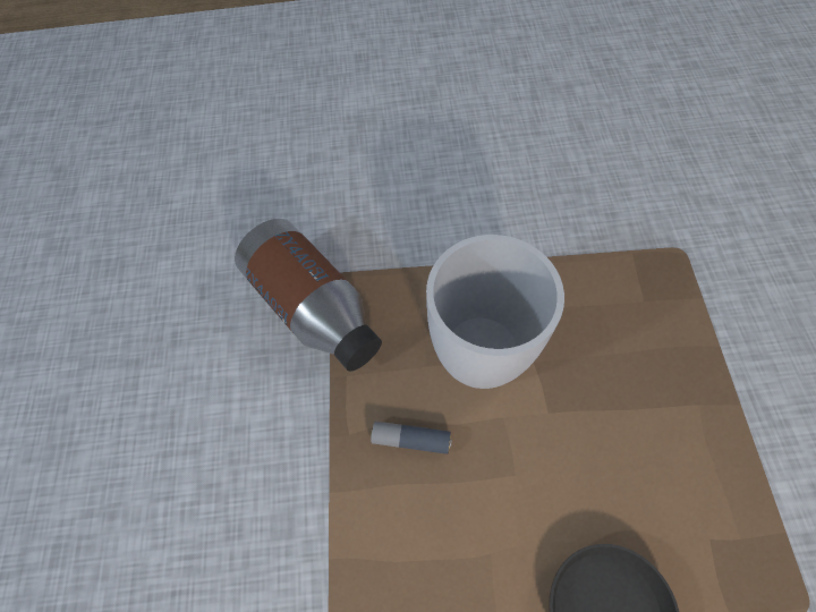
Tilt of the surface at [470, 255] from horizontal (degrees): 89
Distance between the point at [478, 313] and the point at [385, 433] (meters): 0.106
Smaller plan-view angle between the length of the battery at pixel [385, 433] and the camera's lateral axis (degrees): 8
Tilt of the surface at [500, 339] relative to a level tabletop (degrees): 0
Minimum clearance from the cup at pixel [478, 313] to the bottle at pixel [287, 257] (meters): 0.034
